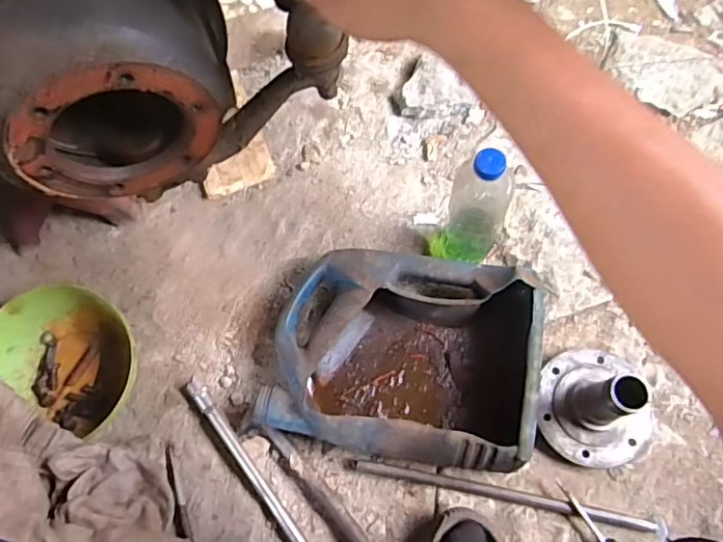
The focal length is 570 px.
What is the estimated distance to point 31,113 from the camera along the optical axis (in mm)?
362

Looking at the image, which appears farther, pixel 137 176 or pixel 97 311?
pixel 97 311

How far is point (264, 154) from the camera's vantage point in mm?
822

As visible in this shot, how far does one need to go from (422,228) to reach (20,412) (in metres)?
0.537

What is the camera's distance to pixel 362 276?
0.693 m

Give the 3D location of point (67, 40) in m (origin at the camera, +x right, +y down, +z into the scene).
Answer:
(-0.175, -0.137, 0.341)

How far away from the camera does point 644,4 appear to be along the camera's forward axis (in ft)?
2.966

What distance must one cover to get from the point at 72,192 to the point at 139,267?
360 mm

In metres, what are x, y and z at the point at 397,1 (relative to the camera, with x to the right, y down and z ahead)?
(0.018, -0.137, 0.291)

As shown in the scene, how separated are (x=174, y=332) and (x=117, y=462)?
189 mm

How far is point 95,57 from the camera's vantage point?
0.349 meters

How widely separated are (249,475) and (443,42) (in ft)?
1.850

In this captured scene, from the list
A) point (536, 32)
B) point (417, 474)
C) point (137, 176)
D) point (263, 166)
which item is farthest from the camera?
point (263, 166)

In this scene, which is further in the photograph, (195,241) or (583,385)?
(195,241)

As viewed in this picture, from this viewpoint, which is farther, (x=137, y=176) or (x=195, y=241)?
(x=195, y=241)

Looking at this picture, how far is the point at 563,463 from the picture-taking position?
26.53 inches

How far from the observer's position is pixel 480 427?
27.92 inches

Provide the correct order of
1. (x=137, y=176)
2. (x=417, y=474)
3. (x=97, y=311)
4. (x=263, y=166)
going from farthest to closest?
(x=263, y=166) → (x=97, y=311) → (x=417, y=474) → (x=137, y=176)

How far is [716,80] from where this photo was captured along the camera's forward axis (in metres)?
0.851

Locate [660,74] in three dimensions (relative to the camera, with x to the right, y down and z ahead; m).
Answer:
(0.446, -0.292, 0.851)

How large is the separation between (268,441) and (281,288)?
0.652 ft

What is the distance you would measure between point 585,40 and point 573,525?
2.316 ft

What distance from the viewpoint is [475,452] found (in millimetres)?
617
